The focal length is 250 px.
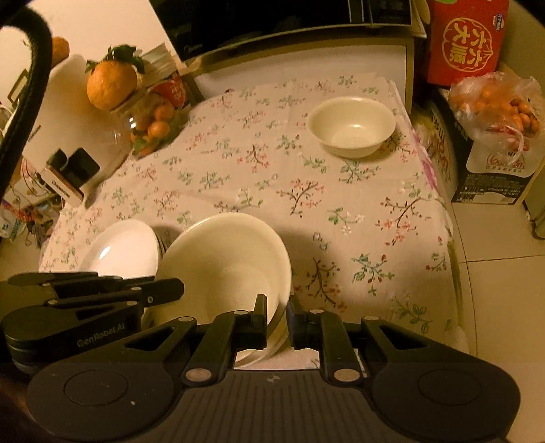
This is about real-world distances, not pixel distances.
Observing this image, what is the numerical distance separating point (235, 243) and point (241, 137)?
10.32 inches

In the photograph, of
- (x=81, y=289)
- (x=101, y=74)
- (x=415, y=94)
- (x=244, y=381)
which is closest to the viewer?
(x=244, y=381)

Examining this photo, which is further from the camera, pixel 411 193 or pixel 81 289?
pixel 411 193

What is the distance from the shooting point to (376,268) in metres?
0.227

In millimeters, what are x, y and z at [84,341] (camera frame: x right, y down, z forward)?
(-95, 50, 92)

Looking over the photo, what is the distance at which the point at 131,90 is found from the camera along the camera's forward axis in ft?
1.116

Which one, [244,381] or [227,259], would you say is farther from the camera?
[227,259]

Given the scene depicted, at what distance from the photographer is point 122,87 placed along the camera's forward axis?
1.033 ft

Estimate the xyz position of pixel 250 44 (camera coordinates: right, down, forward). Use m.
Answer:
(-0.052, -0.424, 0.424)

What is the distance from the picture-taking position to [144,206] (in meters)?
0.363

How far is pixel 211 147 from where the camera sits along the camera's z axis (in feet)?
1.277

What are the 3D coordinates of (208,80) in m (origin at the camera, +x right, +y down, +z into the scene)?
(-0.148, -0.359, 0.473)

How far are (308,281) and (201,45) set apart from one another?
0.455 meters

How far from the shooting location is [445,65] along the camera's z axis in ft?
1.346

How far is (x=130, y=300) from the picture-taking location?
0.141 meters

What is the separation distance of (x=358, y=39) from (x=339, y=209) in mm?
373

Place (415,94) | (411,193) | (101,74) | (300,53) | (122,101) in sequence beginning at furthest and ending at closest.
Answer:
1. (415,94)
2. (300,53)
3. (122,101)
4. (101,74)
5. (411,193)

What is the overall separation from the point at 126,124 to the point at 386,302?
51.2 cm

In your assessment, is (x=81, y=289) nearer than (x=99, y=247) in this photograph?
Yes

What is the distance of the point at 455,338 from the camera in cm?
16.9

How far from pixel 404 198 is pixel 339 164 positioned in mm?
94

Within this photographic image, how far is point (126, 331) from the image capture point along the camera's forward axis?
0.392 ft

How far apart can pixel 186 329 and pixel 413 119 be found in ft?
2.444
